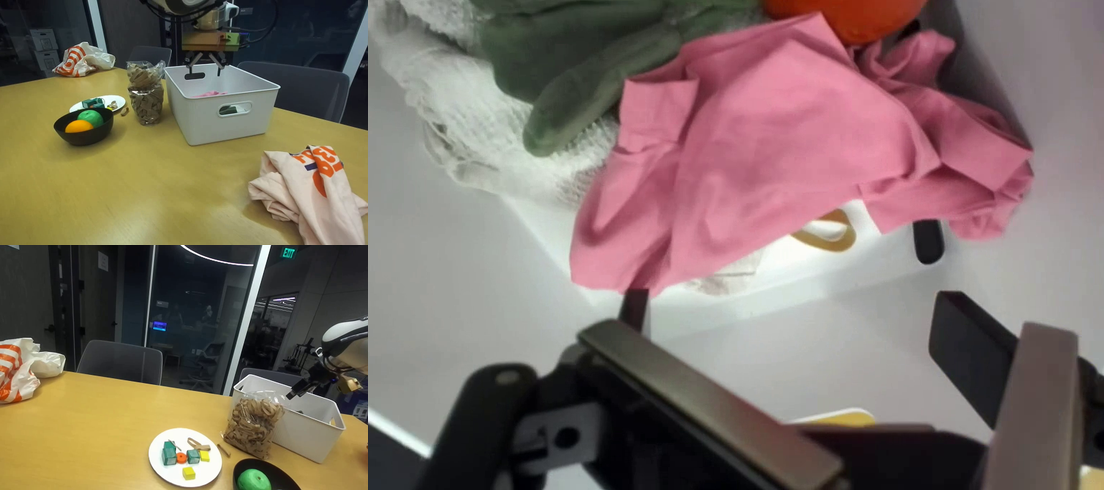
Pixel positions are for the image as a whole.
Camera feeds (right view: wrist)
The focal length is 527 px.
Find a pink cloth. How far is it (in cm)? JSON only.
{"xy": [762, 152], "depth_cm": 22.6}
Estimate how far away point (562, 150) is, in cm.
23.4
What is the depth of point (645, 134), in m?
0.217
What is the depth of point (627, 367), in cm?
10.4
